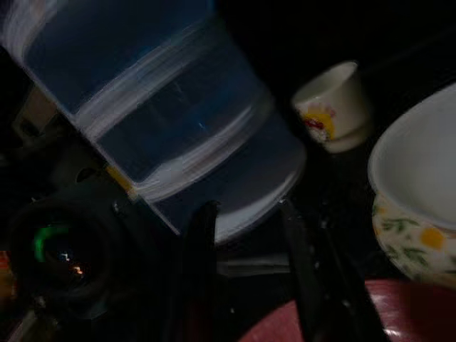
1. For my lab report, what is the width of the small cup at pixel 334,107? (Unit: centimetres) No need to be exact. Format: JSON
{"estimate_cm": 8}
